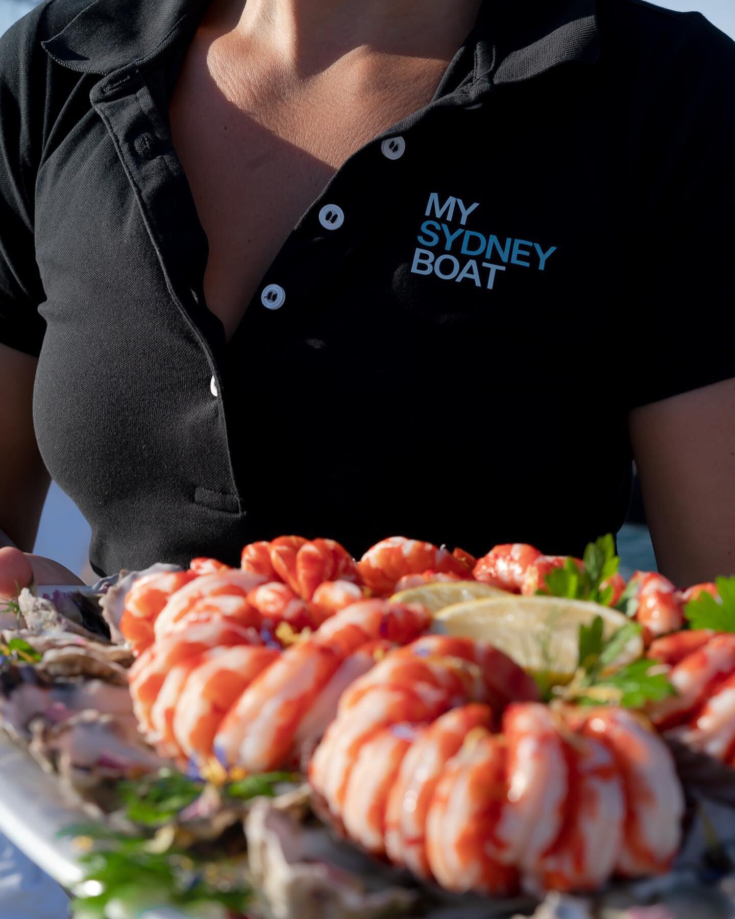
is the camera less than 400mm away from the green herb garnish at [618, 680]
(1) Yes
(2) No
2
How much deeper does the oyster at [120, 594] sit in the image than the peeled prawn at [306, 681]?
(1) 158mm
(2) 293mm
1
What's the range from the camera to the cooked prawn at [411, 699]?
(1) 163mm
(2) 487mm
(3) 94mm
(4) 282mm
2
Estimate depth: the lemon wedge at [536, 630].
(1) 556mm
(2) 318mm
1
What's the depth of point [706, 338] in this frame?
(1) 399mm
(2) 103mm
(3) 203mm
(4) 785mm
4
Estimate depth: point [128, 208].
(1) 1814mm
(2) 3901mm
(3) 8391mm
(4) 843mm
4
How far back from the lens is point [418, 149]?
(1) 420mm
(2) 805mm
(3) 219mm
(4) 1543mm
2
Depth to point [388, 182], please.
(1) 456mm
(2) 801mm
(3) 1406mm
2
